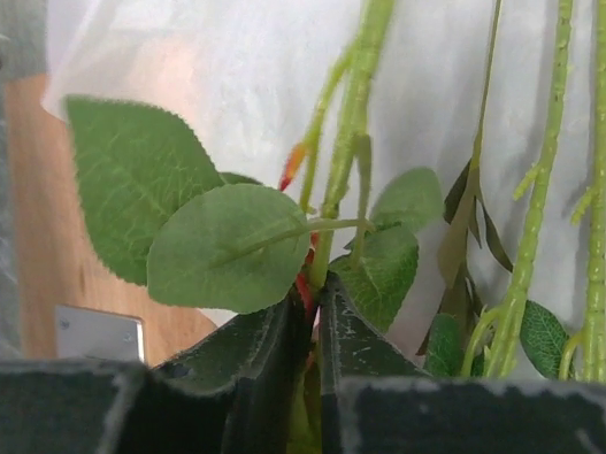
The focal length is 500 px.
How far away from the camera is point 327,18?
23.6 centimetres

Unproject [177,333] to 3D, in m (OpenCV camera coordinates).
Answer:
(-0.076, 0.065, 0.307)

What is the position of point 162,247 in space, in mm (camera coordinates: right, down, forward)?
(-28, 4, 100)

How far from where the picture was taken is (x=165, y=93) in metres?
0.29

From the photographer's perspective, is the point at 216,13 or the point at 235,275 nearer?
the point at 235,275

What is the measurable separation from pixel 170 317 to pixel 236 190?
0.708ft

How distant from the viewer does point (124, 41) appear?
29.4 cm

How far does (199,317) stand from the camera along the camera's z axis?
0.30 meters

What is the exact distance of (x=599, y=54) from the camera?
0.17m

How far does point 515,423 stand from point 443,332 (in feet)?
0.60

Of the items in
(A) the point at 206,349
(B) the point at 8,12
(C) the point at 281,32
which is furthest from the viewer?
(B) the point at 8,12

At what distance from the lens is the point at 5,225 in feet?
1.47

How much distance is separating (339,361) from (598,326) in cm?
14.2

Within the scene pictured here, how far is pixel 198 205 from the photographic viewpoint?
106mm

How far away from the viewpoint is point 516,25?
188 mm

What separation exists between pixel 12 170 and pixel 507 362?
39.3 cm

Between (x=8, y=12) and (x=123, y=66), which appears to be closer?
(x=123, y=66)

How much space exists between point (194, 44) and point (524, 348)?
23.2 centimetres

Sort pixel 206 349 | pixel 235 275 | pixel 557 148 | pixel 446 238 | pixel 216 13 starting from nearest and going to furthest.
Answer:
pixel 206 349, pixel 235 275, pixel 557 148, pixel 446 238, pixel 216 13

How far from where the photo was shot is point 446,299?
20.5 centimetres

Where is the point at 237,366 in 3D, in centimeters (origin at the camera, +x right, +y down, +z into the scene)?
(-1.0, 2.2, 8.0)

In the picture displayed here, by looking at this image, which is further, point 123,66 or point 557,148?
point 123,66

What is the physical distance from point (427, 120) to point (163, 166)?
14.3 cm
